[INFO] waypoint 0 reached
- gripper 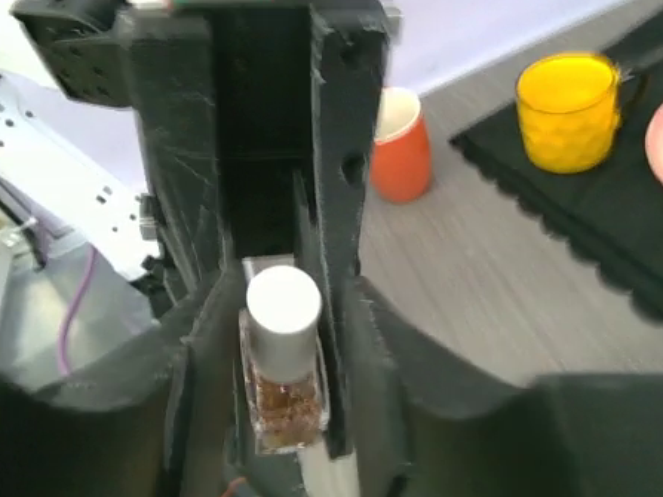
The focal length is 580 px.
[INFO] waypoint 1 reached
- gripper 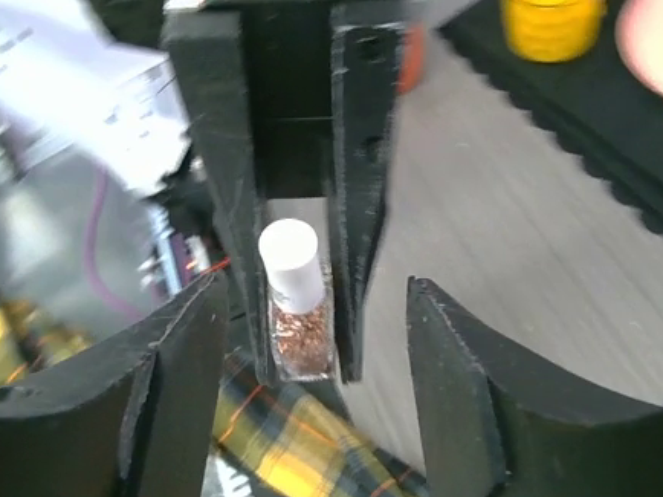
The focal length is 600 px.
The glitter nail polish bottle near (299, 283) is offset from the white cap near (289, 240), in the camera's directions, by 0.3cm right, 1.2cm down and 0.3cm forward.
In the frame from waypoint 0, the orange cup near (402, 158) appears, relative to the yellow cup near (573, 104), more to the left.
